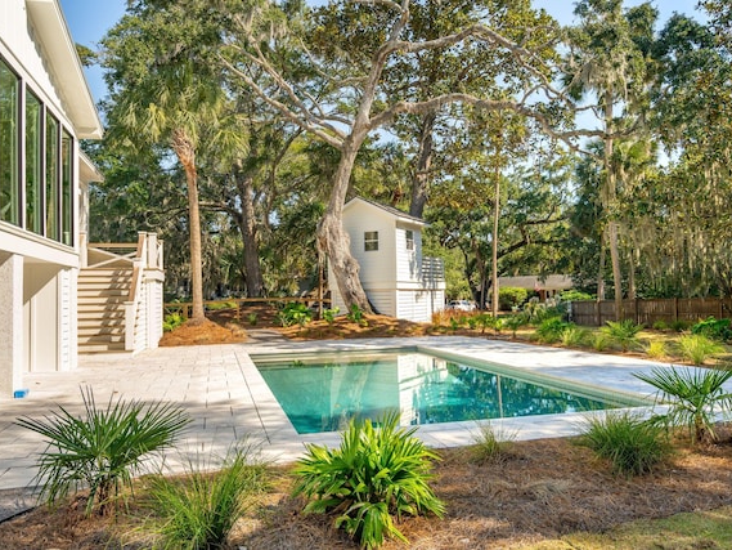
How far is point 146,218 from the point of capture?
2575 centimetres

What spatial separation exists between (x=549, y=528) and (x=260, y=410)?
4.20 m

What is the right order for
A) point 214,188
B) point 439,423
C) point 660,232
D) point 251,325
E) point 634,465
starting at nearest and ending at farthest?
point 634,465 → point 439,423 → point 660,232 → point 251,325 → point 214,188

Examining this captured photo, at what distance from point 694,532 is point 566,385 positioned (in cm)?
568

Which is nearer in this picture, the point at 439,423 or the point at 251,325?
the point at 439,423

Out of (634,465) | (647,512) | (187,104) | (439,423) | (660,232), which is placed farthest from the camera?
(660,232)

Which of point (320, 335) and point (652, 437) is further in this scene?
point (320, 335)

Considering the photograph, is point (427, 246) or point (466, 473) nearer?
point (466, 473)

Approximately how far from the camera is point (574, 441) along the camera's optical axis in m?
4.79

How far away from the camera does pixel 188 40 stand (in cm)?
1533

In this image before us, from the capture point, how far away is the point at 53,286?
10001 millimetres

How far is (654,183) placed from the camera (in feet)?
49.4

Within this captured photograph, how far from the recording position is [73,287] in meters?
10.7

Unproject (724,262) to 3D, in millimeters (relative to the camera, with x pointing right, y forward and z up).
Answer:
(11848, 17874, 425)

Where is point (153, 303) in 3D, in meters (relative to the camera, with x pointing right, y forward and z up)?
(-5.92, 15.08, -0.79)

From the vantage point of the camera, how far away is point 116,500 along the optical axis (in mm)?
3387

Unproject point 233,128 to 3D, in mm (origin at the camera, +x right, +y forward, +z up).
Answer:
(-4073, 16620, 4507)

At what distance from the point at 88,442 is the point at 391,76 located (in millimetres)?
20013

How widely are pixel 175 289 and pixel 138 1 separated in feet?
59.4

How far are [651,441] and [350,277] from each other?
15.6 metres

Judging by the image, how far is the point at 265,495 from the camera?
3583mm

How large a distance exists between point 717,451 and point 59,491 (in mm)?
5066

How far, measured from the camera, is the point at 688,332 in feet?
57.0
